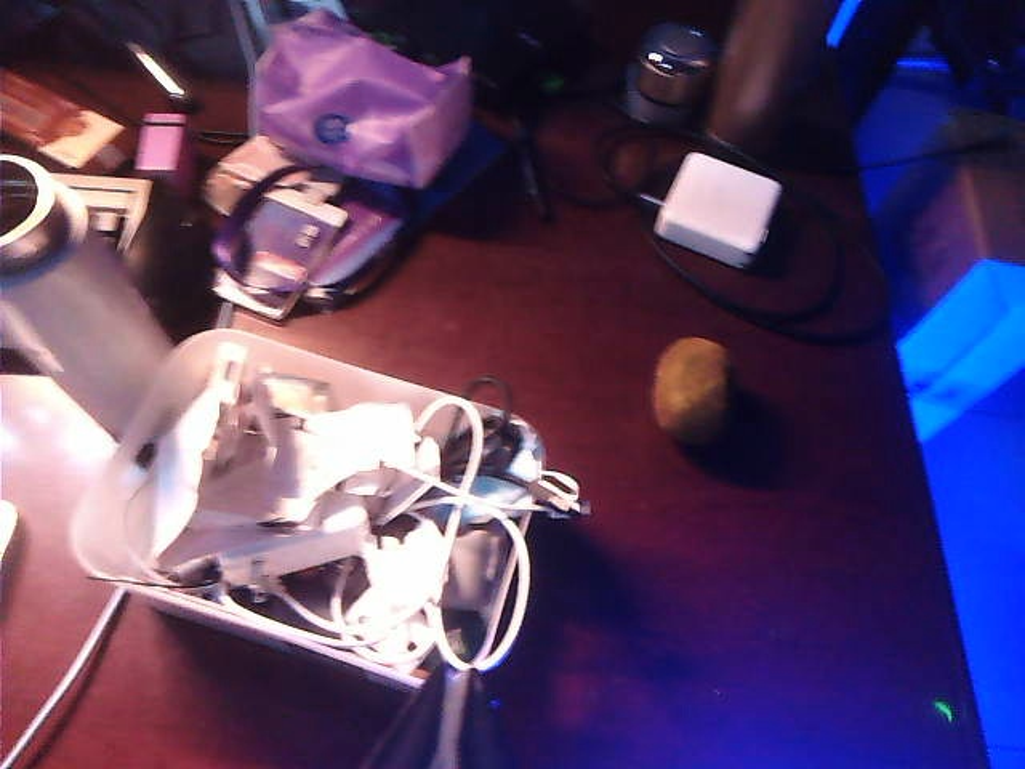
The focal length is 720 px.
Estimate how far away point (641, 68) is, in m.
0.620
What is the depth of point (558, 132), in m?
0.646
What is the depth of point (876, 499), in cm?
50.3
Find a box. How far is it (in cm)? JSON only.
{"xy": [119, 481], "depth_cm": 39.8}
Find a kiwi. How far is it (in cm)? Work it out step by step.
Location: (692, 390)
Edges: (691, 337), (691, 446)
Apparent span = 446 - 337 = 109 px
Physical span ≈ 7.3 cm
Depth = focal length · physical span / apparent span = 720 · 7.3 / 109 = 48.2 cm
